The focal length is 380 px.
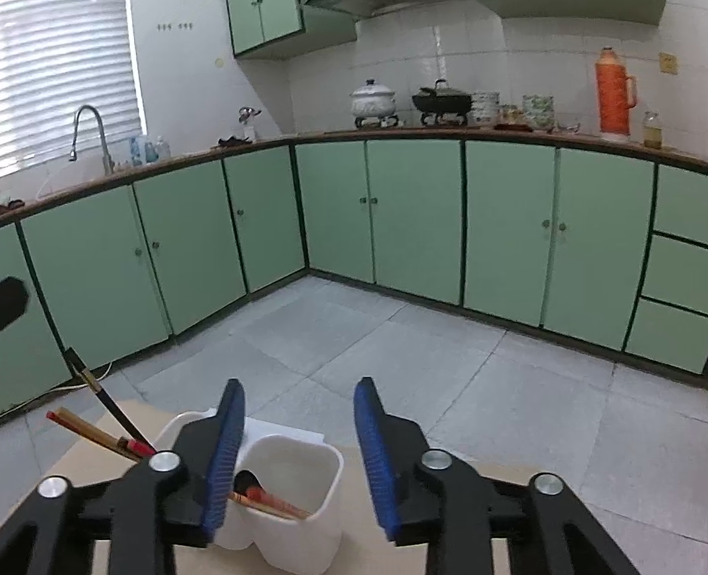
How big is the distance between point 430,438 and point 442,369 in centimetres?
32.7

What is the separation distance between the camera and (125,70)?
1.514 metres

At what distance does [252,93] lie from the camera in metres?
2.165

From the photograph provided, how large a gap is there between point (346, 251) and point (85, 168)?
140.5 centimetres

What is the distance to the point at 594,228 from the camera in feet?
3.638

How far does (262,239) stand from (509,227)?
1.152m

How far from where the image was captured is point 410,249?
5.446 ft

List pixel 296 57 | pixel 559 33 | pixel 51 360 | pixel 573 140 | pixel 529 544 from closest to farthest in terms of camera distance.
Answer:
pixel 529 544 → pixel 573 140 → pixel 51 360 → pixel 559 33 → pixel 296 57

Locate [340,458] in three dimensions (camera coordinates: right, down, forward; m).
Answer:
(-0.007, 0.118, 0.248)

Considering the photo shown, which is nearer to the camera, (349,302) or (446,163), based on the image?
(446,163)

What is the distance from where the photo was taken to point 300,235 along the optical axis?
205.9 centimetres

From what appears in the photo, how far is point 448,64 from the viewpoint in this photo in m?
1.686

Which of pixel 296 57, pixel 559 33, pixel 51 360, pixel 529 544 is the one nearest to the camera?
pixel 529 544

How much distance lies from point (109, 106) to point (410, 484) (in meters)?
2.127

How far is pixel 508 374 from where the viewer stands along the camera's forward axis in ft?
4.073

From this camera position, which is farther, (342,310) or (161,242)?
(342,310)

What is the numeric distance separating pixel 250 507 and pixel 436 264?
4.811 ft

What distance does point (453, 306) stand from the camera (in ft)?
5.374

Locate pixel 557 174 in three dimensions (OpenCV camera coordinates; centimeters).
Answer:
(70.0, -37.5, 112.9)

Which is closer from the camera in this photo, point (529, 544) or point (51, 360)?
point (529, 544)

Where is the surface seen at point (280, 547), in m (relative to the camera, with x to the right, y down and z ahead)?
(-0.048, 0.193, 0.232)

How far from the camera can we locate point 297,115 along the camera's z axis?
244.6 centimetres

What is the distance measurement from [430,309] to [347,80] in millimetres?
1458
